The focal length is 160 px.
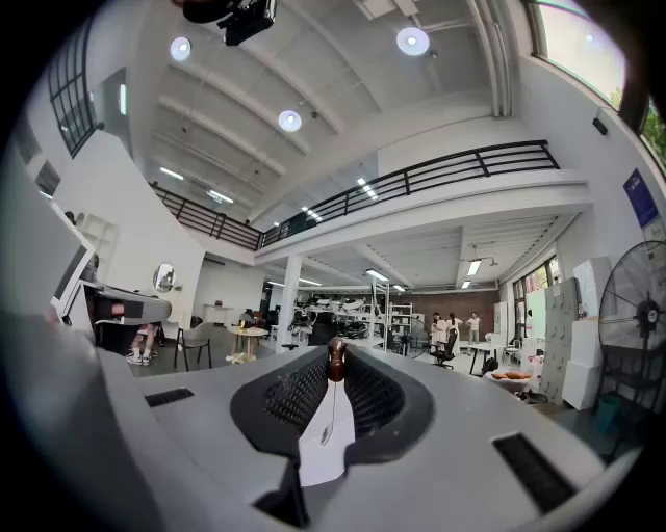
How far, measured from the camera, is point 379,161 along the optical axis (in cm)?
353.6

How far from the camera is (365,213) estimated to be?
2.747 meters

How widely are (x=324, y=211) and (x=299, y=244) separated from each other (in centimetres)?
125.1

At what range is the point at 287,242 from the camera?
4.308 meters

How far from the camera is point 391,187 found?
2.971 meters

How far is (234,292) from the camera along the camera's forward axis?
249.90 inches

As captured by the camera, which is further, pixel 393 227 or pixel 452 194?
pixel 393 227

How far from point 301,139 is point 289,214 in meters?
3.977

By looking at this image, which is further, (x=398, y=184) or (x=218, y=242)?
(x=218, y=242)

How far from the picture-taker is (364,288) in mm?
2595

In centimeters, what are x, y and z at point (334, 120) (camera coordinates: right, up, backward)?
(-6.8, 509.7, -431.6)

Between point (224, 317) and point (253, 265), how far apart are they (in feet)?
9.059

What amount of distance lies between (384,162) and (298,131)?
4007 mm

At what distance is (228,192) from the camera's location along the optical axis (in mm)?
7764

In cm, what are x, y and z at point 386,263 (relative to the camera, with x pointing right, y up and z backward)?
(151.4, 7.4, -462.9)

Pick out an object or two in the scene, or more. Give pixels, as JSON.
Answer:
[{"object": "spoon", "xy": [337, 358]}]

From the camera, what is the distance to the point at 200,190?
22.391 feet

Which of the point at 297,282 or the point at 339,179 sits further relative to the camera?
the point at 339,179
